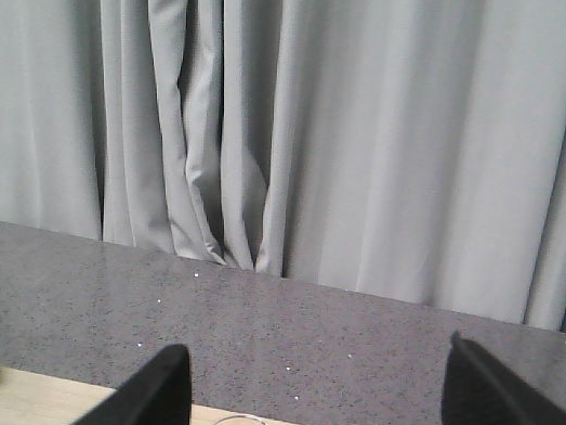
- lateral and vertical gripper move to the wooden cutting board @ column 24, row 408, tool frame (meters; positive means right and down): [-0.247, 0.220]
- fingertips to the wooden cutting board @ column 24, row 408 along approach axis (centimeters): 27.0
